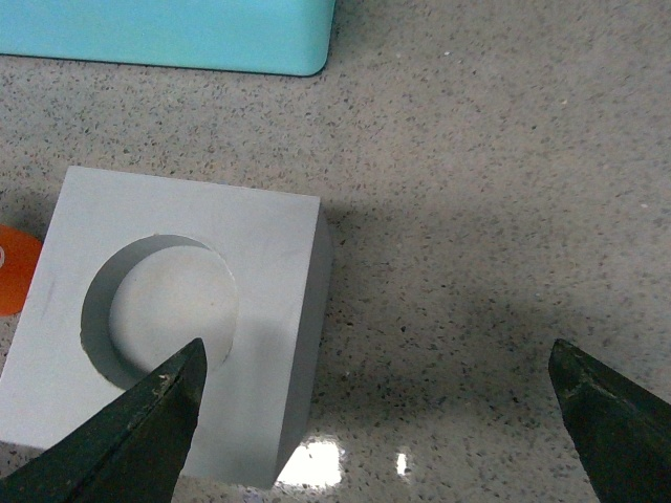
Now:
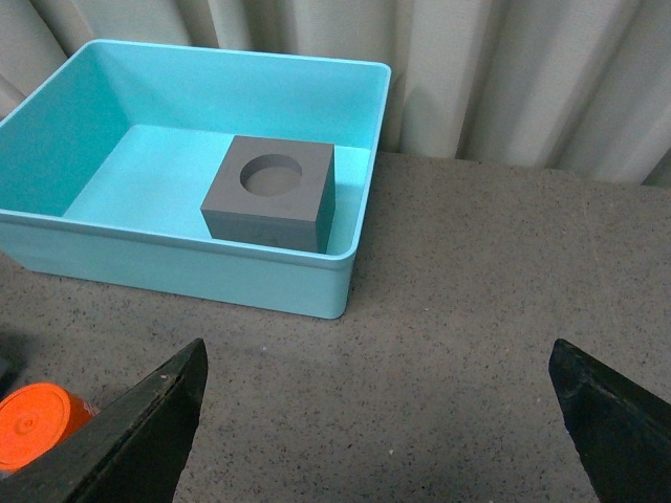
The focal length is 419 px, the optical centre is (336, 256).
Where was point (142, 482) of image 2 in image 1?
on the gripper
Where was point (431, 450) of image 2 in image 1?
[454, 240]
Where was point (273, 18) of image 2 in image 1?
out of view
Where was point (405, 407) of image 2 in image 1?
[417, 187]
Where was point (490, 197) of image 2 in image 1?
out of view
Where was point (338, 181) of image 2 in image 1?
out of view
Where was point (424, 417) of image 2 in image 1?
[444, 199]
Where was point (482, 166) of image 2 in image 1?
out of view
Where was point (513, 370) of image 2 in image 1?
[571, 129]
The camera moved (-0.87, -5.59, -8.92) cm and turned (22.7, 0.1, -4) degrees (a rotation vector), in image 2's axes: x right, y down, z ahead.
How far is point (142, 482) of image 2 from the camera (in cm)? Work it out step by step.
In image 1: it moves with the camera, so can't triangulate
Estimated depth ≈ 7.2 cm
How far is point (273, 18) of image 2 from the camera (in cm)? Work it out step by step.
In image 1: out of view, so can't triangulate
Estimated depth ≈ 41.9 cm
